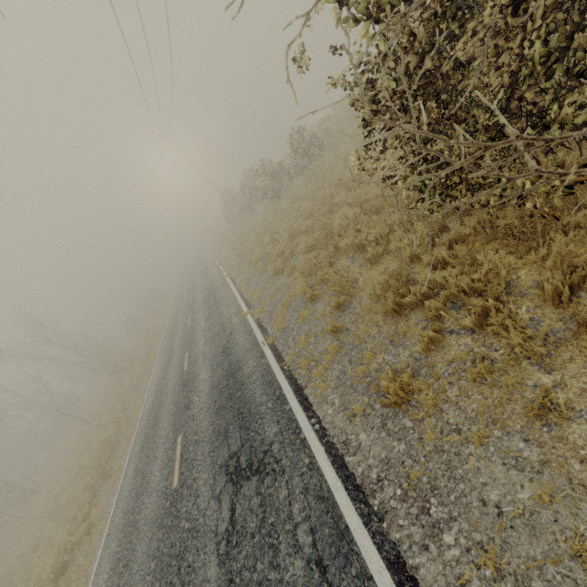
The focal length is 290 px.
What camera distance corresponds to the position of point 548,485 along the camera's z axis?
2531mm

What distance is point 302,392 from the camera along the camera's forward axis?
591 centimetres

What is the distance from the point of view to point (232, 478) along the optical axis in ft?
18.3

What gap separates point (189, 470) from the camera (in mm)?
6926

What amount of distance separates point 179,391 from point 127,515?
396cm

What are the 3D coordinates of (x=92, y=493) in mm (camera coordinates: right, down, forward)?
(-8338, 8300, 12156)

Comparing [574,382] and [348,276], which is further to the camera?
[348,276]

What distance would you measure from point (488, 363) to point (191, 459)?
686 centimetres

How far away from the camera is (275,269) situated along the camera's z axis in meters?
11.6

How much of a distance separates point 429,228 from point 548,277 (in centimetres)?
229

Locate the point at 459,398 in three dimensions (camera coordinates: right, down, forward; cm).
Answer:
(204, 130, 362)

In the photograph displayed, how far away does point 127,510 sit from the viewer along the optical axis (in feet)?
27.0

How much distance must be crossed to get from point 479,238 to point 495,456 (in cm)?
369

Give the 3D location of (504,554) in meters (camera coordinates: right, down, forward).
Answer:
(1.83, 2.25, 2.54)

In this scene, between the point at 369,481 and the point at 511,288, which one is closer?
the point at 369,481

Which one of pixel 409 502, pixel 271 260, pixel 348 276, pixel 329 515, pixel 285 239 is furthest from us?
pixel 271 260

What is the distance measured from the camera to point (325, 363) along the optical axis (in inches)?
230

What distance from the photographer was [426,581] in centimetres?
277

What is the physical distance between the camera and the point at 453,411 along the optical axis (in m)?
3.58

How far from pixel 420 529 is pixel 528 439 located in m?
1.44

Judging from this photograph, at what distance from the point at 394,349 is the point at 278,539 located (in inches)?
126

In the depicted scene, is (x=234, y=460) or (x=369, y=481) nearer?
(x=369, y=481)

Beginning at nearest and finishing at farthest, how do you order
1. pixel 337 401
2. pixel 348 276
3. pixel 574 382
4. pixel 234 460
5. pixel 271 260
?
pixel 574 382, pixel 337 401, pixel 234 460, pixel 348 276, pixel 271 260
